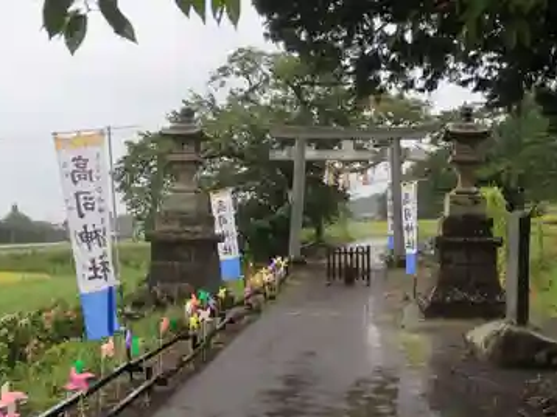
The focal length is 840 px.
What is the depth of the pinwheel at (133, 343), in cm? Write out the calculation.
Edges: (132, 332), (132, 358)
True size ≈ 31.7 cm
Size in pixels = 358 − 332 = 26 px
Depth = focal length × true size / size in pixels = 840 × 31.7 / 26 = 1024.2 cm
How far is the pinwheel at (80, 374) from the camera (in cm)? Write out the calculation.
Edges: (83, 363), (65, 389)
True size ≈ 27.3 cm
Size in pixels = √((83 − 65)² + (389 − 363)²) = 32 px
Depth = focal length × true size / size in pixels = 840 × 27.3 / 32 = 716.6 cm
